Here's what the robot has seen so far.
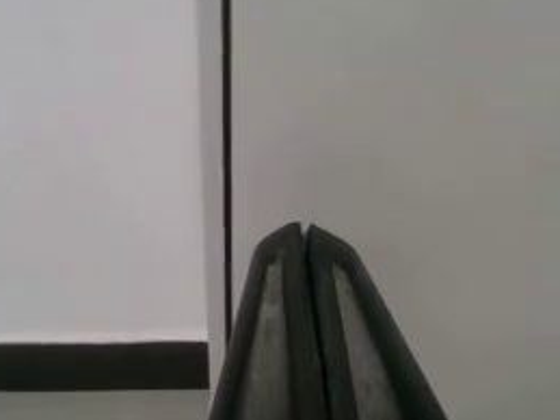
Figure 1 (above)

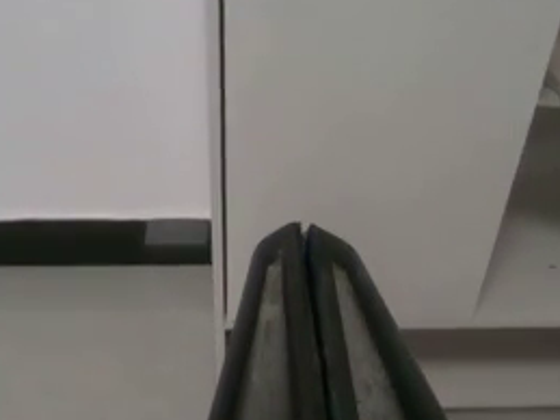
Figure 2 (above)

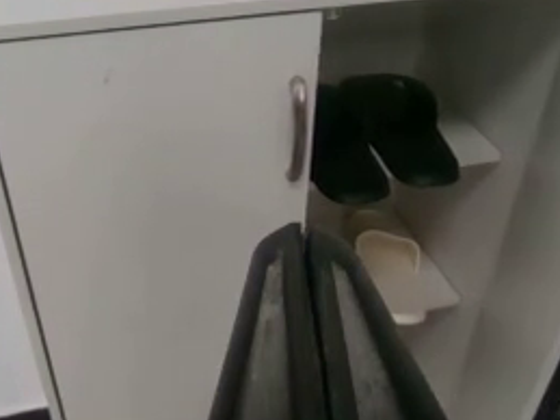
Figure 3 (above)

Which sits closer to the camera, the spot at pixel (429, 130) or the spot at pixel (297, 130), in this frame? The spot at pixel (297, 130)
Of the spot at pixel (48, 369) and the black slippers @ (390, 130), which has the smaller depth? The spot at pixel (48, 369)
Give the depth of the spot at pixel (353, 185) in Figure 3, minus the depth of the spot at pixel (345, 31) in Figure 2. 16.7 cm
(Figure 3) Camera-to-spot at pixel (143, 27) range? About 46.2 cm
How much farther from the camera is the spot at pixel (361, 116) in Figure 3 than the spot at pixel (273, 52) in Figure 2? 25.6 cm
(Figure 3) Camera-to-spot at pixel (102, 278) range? About 55.9 cm
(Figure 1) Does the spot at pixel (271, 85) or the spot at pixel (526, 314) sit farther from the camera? The spot at pixel (526, 314)
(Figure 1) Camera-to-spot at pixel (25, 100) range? About 55.6 cm
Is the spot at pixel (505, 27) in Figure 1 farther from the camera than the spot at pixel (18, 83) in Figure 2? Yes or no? No
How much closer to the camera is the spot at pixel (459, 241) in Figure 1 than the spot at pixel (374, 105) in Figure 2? 22.7 cm
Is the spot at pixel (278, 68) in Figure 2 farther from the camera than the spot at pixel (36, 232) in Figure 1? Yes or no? No
